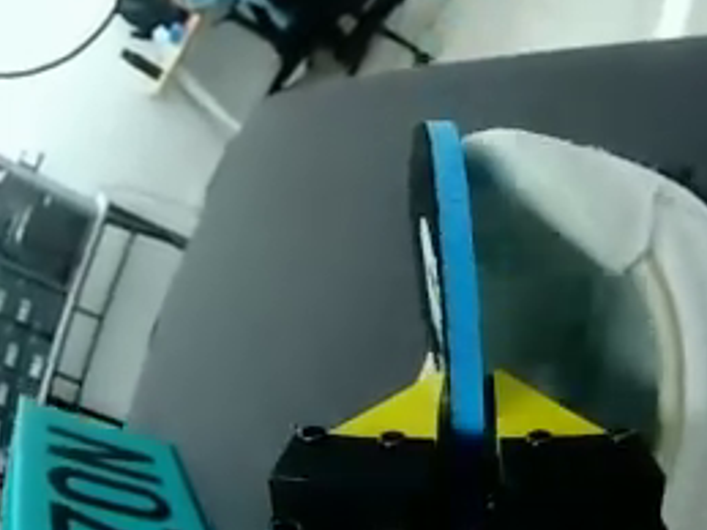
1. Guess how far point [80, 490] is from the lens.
The depth is 39.0 centimetres.
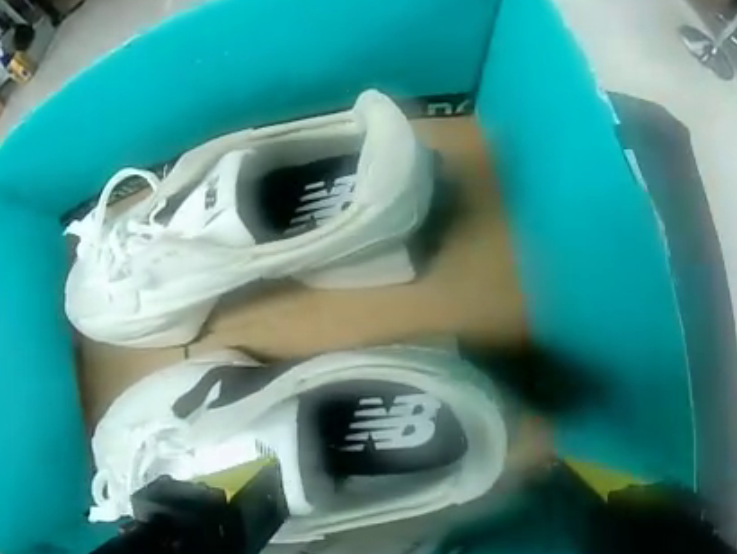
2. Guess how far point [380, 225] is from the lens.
The depth is 17.9 centimetres.
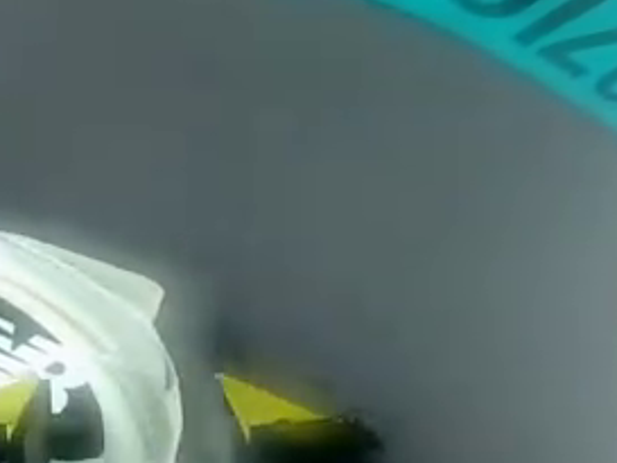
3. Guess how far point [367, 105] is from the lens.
The depth is 23.6 centimetres.
